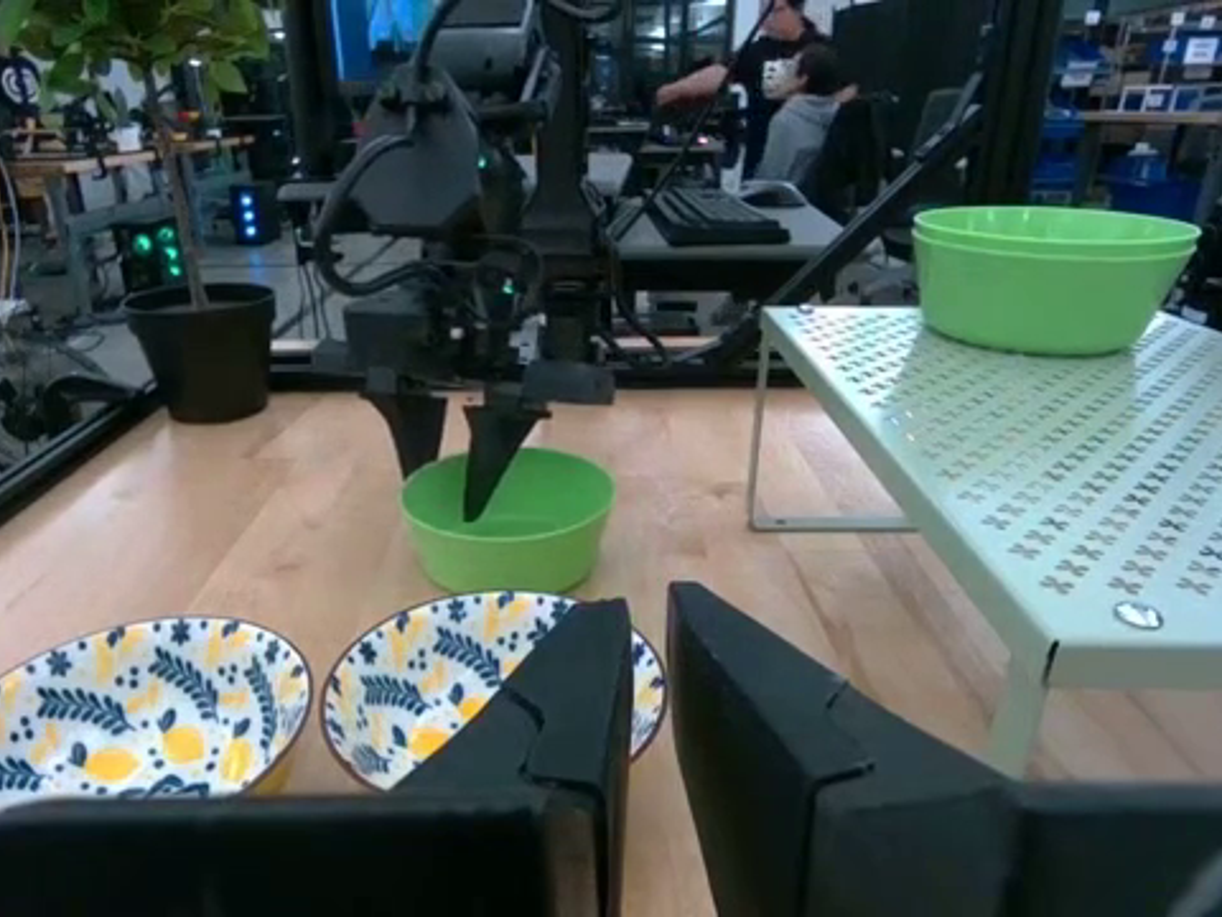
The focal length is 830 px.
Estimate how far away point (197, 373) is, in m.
0.684
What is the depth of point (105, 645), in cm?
31.6
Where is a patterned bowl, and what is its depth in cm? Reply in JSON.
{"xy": [151, 711], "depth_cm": 32.0}
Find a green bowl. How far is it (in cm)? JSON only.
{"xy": [1027, 304], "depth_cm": 35.5}
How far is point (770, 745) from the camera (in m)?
0.067
